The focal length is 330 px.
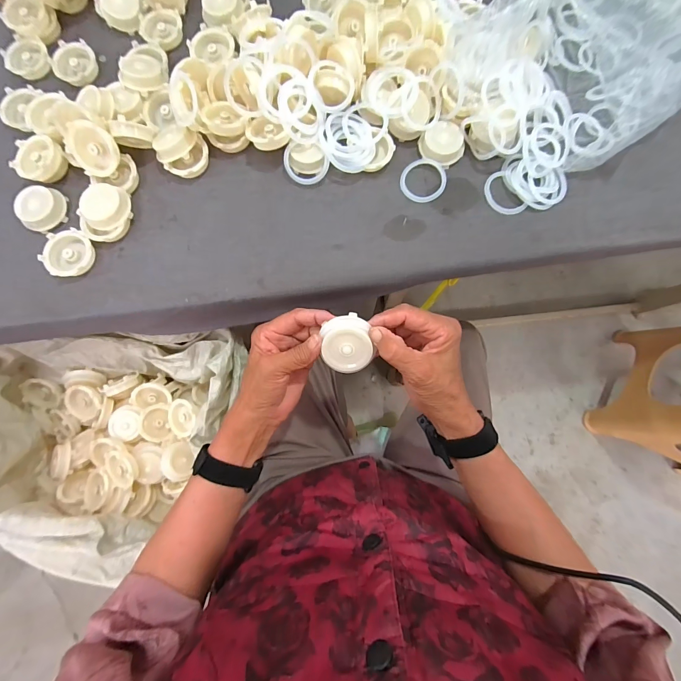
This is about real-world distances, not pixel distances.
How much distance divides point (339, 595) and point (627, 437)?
116.2 cm

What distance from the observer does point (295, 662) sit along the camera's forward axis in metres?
0.186

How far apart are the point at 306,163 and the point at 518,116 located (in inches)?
10.44

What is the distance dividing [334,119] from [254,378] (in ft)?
1.113

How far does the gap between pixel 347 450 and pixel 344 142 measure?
1.452ft

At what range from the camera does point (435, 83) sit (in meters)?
0.416

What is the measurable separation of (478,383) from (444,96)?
0.411 meters

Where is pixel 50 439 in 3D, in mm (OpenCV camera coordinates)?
(-501, 170, 581)

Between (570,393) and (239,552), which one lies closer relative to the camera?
(239,552)

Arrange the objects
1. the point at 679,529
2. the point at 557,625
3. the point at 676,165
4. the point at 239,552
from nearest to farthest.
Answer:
the point at 557,625, the point at 239,552, the point at 676,165, the point at 679,529

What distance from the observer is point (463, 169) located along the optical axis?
432mm

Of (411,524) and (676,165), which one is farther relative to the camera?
(676,165)

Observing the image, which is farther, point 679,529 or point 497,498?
point 679,529

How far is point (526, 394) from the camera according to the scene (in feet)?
3.549

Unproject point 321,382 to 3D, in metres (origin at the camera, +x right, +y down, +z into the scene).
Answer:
(-0.030, 0.067, 0.527)

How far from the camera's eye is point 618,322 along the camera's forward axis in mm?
1117

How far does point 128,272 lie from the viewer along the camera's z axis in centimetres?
42.1

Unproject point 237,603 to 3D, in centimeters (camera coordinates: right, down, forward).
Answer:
(-7.3, 18.8, 23.7)

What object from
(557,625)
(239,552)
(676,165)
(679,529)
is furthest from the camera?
(679,529)

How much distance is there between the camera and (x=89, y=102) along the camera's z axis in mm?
416

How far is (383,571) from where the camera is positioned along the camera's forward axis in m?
0.237

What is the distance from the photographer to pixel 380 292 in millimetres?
430

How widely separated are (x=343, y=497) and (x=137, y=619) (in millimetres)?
214
